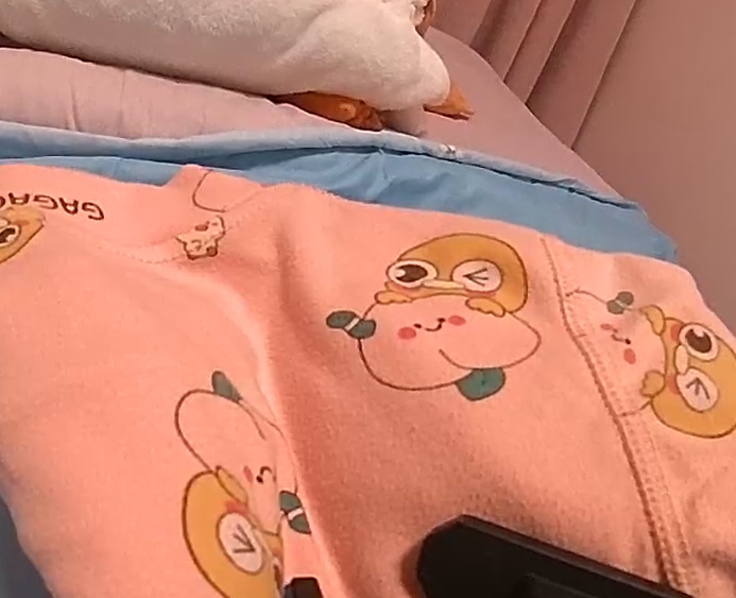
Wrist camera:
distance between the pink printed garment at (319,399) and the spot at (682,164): 146 centimeters
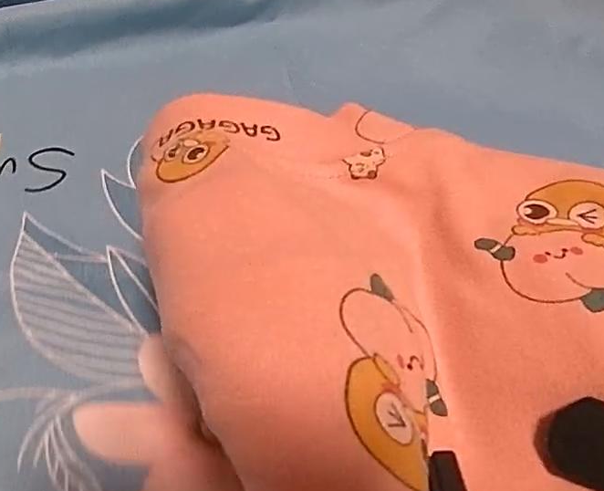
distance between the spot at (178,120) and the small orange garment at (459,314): 9 centimeters
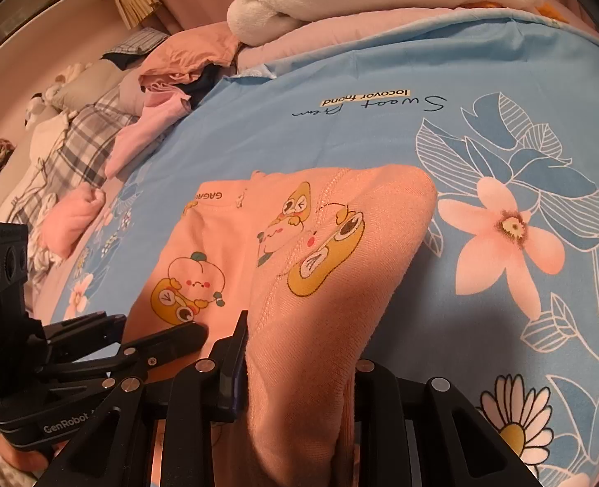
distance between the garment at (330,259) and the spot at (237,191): 12 centimeters
